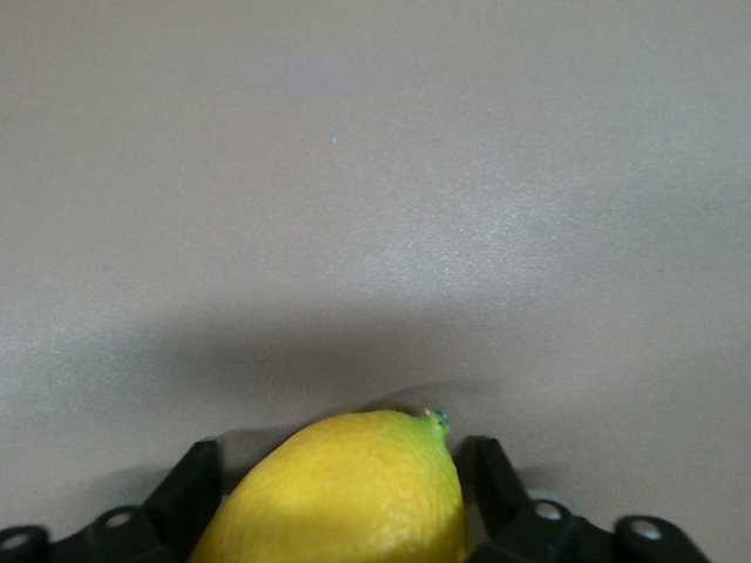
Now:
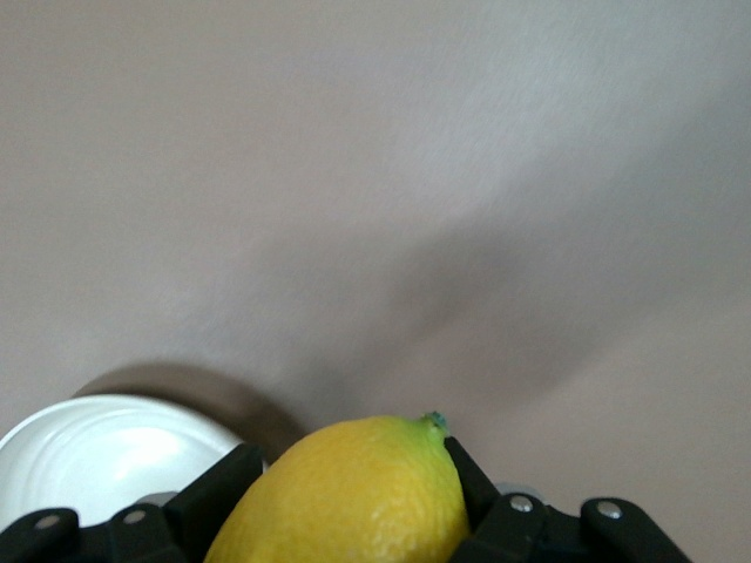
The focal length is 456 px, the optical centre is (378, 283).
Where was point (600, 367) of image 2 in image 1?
out of view
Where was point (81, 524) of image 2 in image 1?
on the gripper
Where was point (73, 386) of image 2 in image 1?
out of view
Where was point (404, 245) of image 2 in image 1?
out of view
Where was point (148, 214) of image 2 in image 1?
out of view
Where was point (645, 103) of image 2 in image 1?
out of view
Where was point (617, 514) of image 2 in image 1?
on the gripper
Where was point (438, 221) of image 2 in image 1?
out of view
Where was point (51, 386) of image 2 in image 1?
out of view
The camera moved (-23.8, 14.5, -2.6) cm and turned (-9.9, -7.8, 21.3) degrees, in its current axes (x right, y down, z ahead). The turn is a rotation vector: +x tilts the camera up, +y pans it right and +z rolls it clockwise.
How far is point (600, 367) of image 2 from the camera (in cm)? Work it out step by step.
Same point in image 1: out of view, so can't triangulate
Depth by eye ≈ 22.5 cm
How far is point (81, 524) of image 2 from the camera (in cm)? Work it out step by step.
Same point in image 1: it moves with the camera, so can't triangulate
Depth by eye ≈ 10.0 cm
